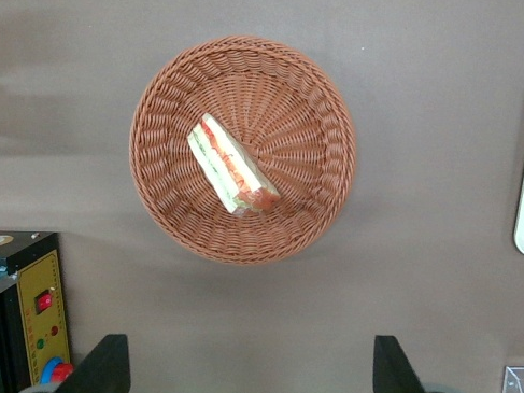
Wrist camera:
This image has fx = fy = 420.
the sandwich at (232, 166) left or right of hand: left
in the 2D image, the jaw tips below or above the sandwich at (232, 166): below
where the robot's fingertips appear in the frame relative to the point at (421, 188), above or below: below
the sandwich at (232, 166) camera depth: 500 mm
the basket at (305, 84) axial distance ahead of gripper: 406 mm
